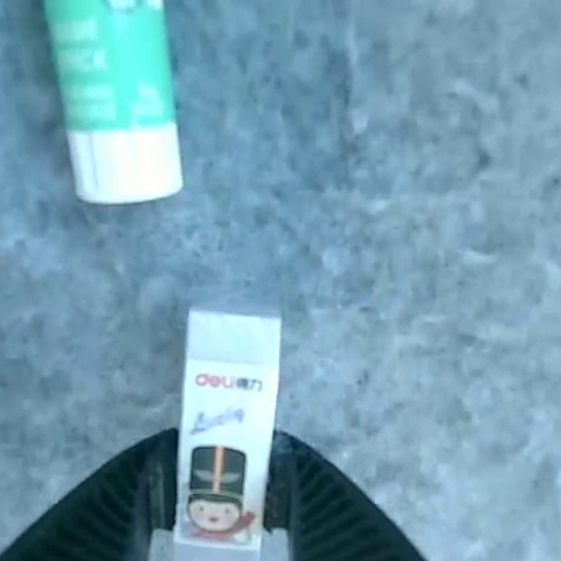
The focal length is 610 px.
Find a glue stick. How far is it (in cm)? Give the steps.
Position in the image: (108, 95)
Edges: (63, 104), (172, 91)
Span in the image = √((172 - 63)² + (104 - 91)²) = 110 px
Real span ≈ 1.9 cm
Depth = focal length · real span / span in the image = 610 · 1.9 / 110 = 10.5 cm
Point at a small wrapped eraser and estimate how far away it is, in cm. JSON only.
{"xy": [225, 453], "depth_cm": 11.9}
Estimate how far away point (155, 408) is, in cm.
15.0
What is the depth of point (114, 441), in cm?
15.4
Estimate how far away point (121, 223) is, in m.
0.131
